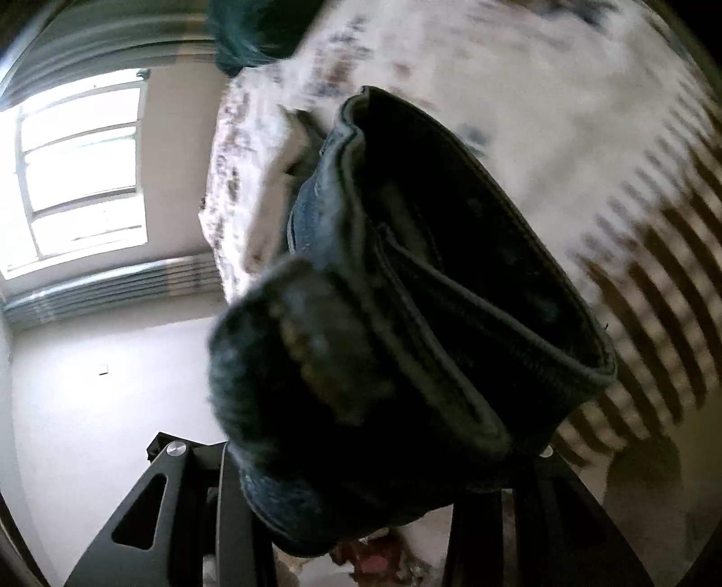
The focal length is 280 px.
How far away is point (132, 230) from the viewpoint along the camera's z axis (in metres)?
1.42

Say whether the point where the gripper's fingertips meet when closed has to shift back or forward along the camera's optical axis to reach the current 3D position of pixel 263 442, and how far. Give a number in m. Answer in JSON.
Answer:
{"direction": "back", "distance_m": 0.078}

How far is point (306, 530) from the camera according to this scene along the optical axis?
0.05m

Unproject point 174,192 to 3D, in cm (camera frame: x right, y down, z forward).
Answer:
(-115.7, -72.4, 133.4)

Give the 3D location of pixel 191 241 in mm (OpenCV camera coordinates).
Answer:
(-1189, -475, 1652)

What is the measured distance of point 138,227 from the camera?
135.2 cm

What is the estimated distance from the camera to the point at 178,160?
46.99 inches

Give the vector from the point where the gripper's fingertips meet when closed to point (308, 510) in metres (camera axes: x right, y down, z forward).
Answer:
(-0.013, 0.010, -0.078)

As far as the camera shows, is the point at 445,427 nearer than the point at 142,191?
Yes

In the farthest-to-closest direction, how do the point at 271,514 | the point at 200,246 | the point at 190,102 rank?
1. the point at 200,246
2. the point at 190,102
3. the point at 271,514

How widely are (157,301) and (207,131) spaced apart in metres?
1.32

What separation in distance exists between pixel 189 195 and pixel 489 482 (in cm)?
190.7

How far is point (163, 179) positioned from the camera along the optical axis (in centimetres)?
122.6

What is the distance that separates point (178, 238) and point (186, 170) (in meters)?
0.51

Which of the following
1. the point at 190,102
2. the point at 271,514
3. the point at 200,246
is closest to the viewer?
the point at 271,514

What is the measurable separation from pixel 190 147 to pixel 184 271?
3.169ft

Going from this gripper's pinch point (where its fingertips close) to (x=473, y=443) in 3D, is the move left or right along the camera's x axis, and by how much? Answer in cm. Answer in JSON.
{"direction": "right", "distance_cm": 2.4}

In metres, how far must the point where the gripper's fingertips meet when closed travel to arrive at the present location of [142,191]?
1.88

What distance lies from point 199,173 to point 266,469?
181.6 cm

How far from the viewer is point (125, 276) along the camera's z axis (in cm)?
153.5

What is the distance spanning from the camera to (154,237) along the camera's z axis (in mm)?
1469

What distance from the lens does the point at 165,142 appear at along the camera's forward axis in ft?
3.51

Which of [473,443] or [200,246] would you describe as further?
[200,246]

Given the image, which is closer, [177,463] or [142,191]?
[177,463]

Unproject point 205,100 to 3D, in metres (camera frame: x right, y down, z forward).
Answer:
(-0.841, -1.128, 1.009)

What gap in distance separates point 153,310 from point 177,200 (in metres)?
0.92

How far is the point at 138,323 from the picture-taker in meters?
1.72
